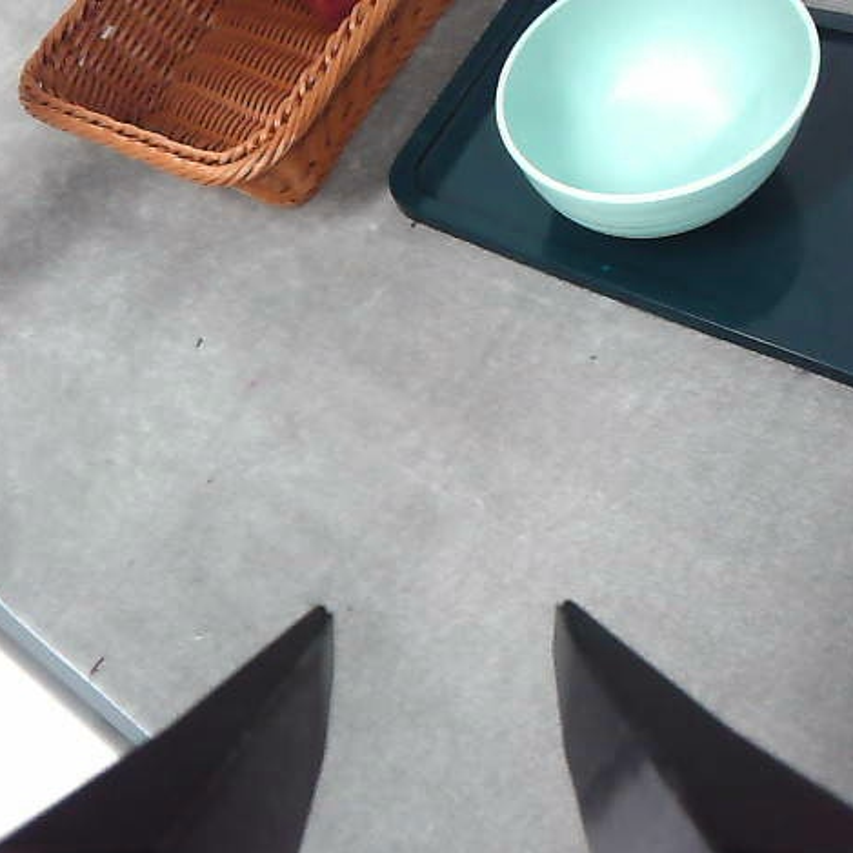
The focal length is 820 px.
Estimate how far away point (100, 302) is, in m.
0.450
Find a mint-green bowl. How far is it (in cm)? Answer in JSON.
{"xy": [646, 113], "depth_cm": 37.1}
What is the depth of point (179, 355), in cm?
41.7
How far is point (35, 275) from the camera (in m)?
0.475
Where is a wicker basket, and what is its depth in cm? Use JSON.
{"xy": [240, 95], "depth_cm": 46.6}
